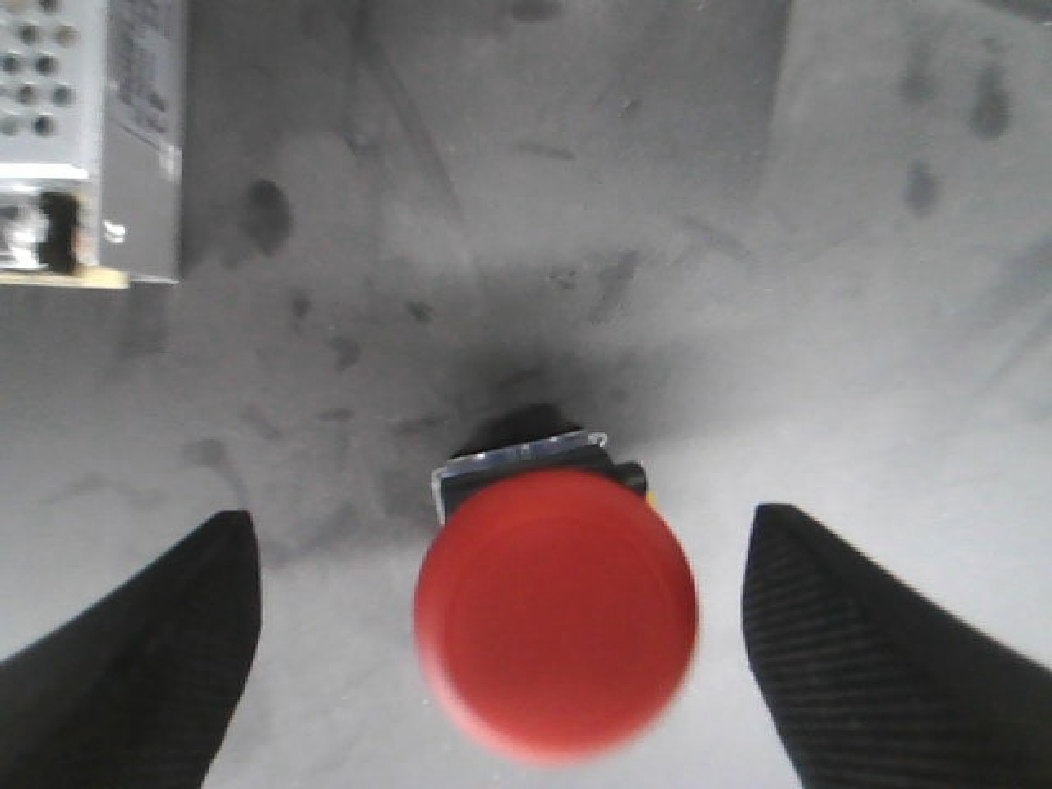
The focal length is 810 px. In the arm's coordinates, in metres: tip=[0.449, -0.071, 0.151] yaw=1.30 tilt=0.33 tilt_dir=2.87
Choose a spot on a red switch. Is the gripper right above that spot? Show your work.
Red switch: pixel (556, 604)
Spot straight below the gripper: (508, 563)
Error right in the picture ≈ 0.006 m
Error up in the picture ≈ -0.003 m
Picture right, in the arm's axes = (cos(yaw), sin(yaw)) = (cos(1.30), sin(1.30)) = (0.267, 0.964)
Picture up, in the arm's axes = (-sin(yaw), cos(yaw)) = (-0.964, 0.267)
Move = error right · picture right + error up · picture up = 0.006 · (0.267, 0.964) + (-0.003) · (-0.964, 0.267) = (0.004, 0.005) m
Goal = tip + move = (0.449, -0.071) + (0.004, 0.005) = (0.453, -0.066) m
Length of the move = √(0.004² + 0.005²) = 0.006 m
Lined up (within 0.02 m)? 0.006 < 0.02, so yes
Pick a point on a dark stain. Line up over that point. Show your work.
Dark stain: pixel (992, 114)
Spot straight below the gripper: (508, 563)
Error right in the picture ≈ 0.111 m
Error up in the picture ≈ 0.084 m
Picture right, in the arm's axes = (cos(yaw), sin(yaw)) = (cos(1.30), sin(1.30)) = (0.267, 0.964)
Picture up, in the arm's axes = (-sin(yaw), cos(yaw)) = (-0.964, 0.267)
Move = error right · picture right + error up · picture up = 0.111 · (0.267, 0.964) + 0.084 · (-0.964, 0.267) = (-0.051, 0.129) m
Goal = tip + move = (0.449, -0.071) + (-0.051, 0.129) = (0.398, 0.058) m
Length of the move = √((-0.051)² + 0.129²) = 0.139 m
Lined up before the move (within 0.02 m)? 0.139 ≥ 0.02, so no
